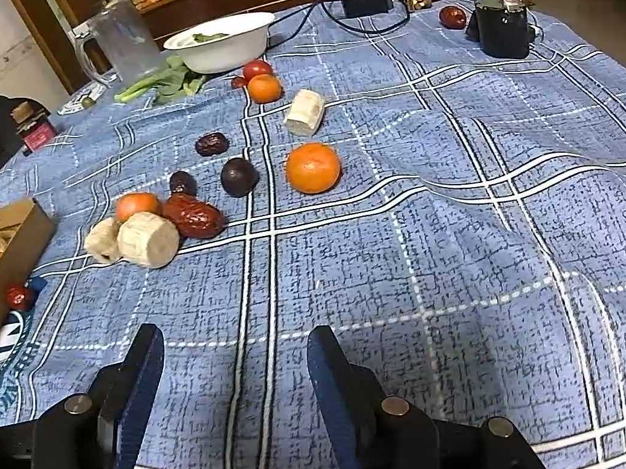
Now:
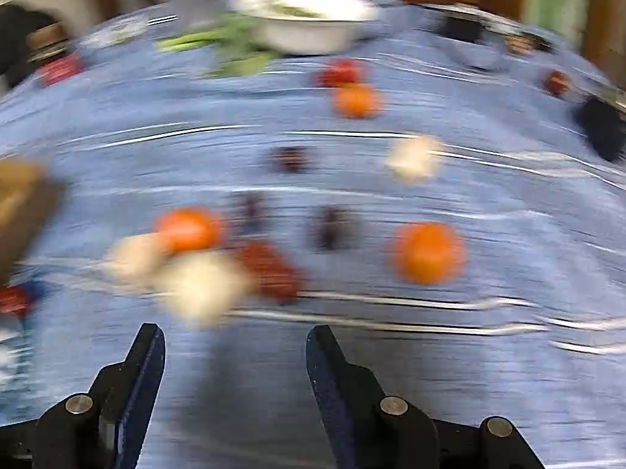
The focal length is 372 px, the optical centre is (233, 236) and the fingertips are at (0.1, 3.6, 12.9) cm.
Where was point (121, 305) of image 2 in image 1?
[96, 274]
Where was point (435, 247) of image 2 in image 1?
[317, 158]
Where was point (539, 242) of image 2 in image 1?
[428, 134]
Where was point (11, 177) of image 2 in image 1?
[12, 217]
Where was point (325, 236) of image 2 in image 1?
[245, 183]
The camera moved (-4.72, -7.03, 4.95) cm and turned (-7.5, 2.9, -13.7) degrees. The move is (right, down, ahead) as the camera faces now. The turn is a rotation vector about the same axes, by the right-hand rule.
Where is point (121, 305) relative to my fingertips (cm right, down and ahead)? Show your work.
Same point in image 1: (96, 274)
Lens distortion: small
Corrected for the turn = (96, 274) rotated by (7.5, -2.9, 13.7) degrees = (75, 189)
Shift in y = 189 - 305 = -116 px
Pixels from centre = 189 - 236 = -47 px
Depth = (focal length · move down - pixels from centre · move ahead) / shift = (372 · (-7.03) - (-47) · 4.95) / (-116) = (-2615.16 - (-232.65)) / (-116) = -2382.51 / (-116) = 20.5 cm
Right of the camera ≈ -6.5 cm
Down from the camera ≈ 4.0 cm
From the fingertips = (right, down, depth) - fingertips = (-6.5, 4.0, 20.5) - (0.1, 3.6, 12.9) = (-6.6, 0.4, 7.6) cm
Is that point where the fingertips would close? no
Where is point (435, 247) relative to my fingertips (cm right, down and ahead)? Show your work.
Same point in image 1: (317, 158)
Lens distortion: noticeable, but triangulation still works here
Corrected for the turn = (317, 158) rotated by (7.5, -2.9, 13.7) degrees = (322, 128)
Shift in y = 128 - 247 = -119 px
Pixels from centre = 128 - 236 = -108 px
Depth = (focal length · move down - pixels from centre · move ahead) / shift = (372 · (-7.03) - (-108) · 4.95) / (-119) = (-2615.16 - (-534.6)) / (-119) = -2080.56 / (-119) = 17.5 cm
Right of the camera ≈ 10.7 cm
Down from the camera ≈ 0.6 cm
From the fingertips = (right, down, depth) - fingertips = (10.7, 0.6, 17.5) - (0.1, 3.6, 12.9) = (10.6, -3.0, 4.6) cm
Is that point where the fingertips would close? no
